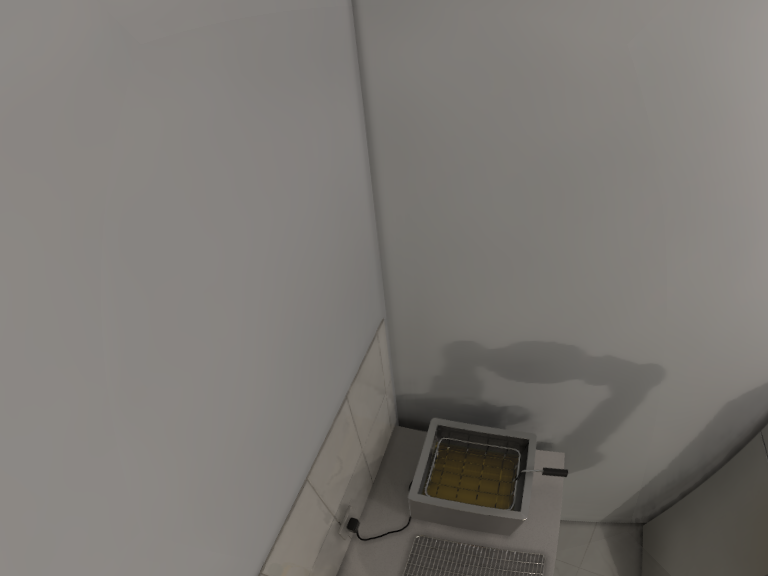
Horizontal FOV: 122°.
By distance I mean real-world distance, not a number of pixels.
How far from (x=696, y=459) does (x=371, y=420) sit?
4.382 ft

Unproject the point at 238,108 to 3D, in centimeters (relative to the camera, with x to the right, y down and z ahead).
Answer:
(-15.7, -19.4, 33.5)

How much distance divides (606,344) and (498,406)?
41.3 cm

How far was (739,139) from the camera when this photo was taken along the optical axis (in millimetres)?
400

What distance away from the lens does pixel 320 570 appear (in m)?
0.689

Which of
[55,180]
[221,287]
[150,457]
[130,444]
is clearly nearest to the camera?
[55,180]

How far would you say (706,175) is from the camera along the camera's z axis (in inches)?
18.65

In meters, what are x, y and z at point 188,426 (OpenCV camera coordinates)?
(-0.206, 0.146, 0.322)

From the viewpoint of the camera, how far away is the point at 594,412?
952 mm

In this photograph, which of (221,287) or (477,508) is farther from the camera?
(477,508)

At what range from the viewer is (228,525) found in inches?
15.01

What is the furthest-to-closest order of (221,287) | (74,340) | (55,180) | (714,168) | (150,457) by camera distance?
(714,168) > (221,287) > (150,457) > (74,340) > (55,180)

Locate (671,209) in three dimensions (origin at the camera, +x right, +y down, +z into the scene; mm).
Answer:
(571, -156, 545)

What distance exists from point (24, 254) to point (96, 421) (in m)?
0.145

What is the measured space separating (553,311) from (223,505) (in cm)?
77.0

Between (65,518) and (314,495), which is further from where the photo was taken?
(314,495)

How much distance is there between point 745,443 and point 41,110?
1.939 metres

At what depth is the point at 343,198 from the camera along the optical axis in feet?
2.043

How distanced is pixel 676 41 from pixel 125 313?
2.768 ft

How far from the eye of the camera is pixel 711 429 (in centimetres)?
83.2

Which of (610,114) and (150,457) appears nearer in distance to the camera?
(150,457)

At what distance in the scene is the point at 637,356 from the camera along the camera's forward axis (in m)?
0.778

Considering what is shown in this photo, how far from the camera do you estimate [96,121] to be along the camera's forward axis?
0.612 feet
